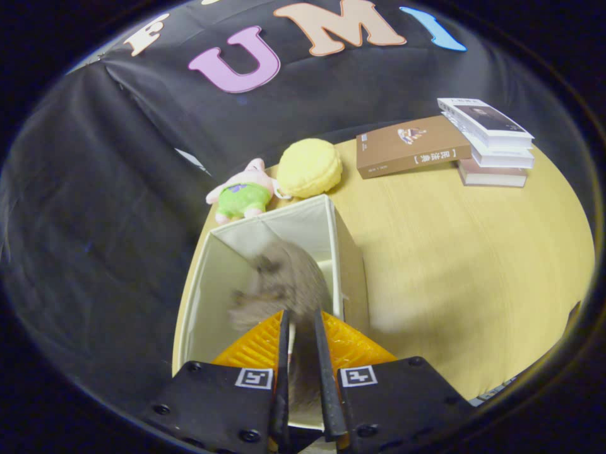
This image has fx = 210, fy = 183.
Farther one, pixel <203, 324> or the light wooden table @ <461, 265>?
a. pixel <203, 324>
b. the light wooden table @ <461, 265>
b

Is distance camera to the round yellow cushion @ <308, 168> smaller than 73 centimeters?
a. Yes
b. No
a

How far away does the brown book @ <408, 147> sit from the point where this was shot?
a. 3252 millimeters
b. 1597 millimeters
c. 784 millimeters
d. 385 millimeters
d

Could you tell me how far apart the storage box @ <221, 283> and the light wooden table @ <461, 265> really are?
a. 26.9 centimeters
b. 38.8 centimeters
b

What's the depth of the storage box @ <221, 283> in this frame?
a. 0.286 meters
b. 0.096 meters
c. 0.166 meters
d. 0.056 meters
a

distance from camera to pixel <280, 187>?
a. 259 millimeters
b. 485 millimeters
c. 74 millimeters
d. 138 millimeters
b

